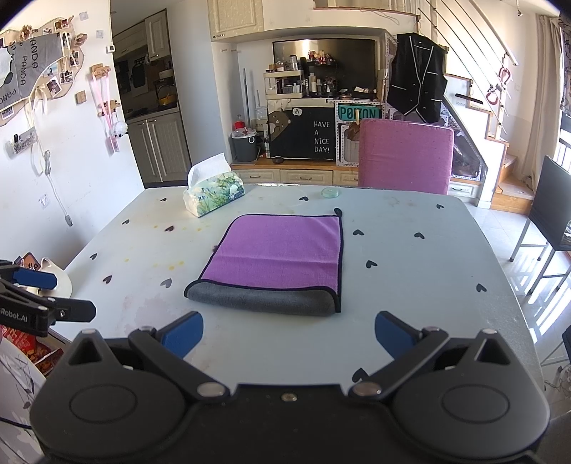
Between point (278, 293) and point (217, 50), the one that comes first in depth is point (278, 293).
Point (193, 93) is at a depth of 2.01m.
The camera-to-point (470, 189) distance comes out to 2.05m.
